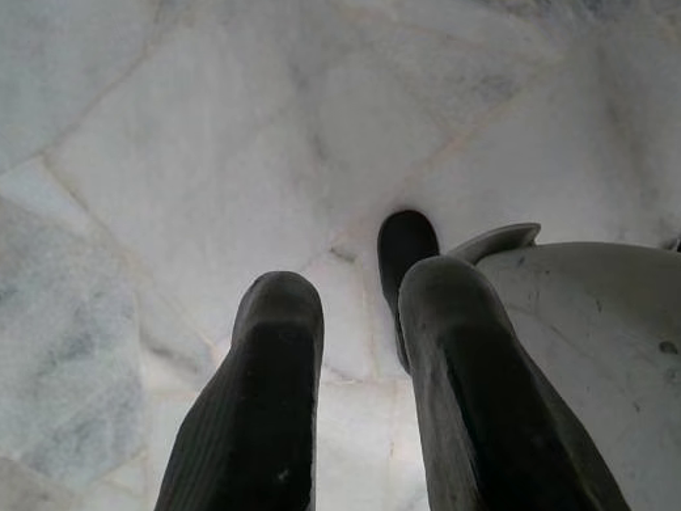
(1) The floor @ (98, 153) — depth in m? No need to be exact. Number only.
Solution: 0.64
(2) Where along the depth axis is the surface at (22, 122), counting from the camera in m? No need to be exact. Number only.
Solution: 0.64
(3) Estimate how far from the lens the surface at (127, 63) is. I need it in m. No need to be exact. Number only.
Solution: 0.63
(4) How far is the surface at (68, 42) from me, looking through this camera in m? No need to be exact. Number only.
Solution: 0.63
(5) Distance between the surface at (68, 42) and the floor @ (98, 153) please
I need it in m. No need to be exact. Number only.
Solution: 0.13
